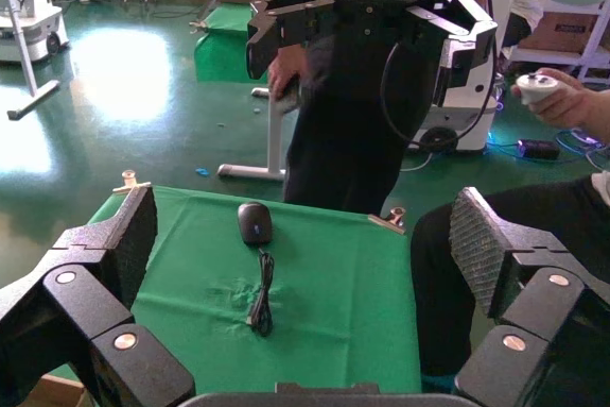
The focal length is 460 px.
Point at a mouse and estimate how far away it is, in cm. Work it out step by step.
Position in the image: (255, 221)
Edge pixels: (255, 202), (255, 247)
Size in pixels = 247 − 202 = 45 px
Physical size ≈ 8.4 cm
Depth = focal length × physical size ÷ size in pixels = 460 × 8.4 ÷ 45 = 85.9 cm
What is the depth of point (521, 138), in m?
2.719
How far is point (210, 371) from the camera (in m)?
0.610
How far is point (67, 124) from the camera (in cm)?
260.2
